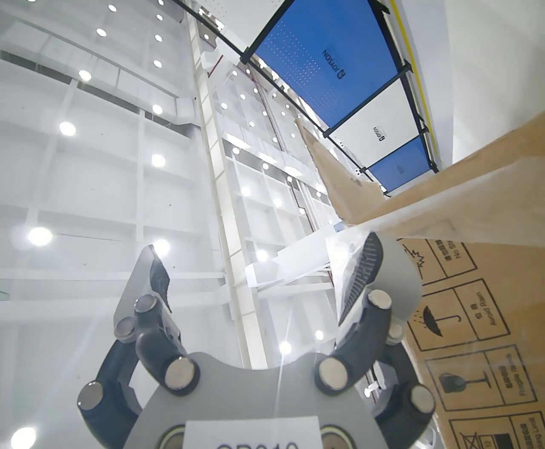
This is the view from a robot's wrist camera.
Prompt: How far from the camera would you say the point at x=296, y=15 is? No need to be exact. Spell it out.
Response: one hundred sixty-nine centimetres

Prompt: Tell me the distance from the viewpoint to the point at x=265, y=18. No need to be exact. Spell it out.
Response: one hundred sixty-four centimetres

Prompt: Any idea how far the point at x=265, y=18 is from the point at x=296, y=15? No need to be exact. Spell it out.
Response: twenty-nine centimetres

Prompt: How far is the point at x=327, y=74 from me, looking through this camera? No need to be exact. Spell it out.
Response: two hundred nine centimetres

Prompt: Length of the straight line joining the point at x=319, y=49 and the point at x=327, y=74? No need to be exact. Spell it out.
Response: twenty-four centimetres

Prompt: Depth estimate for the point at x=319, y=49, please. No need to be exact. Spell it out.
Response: one hundred ninety-two centimetres

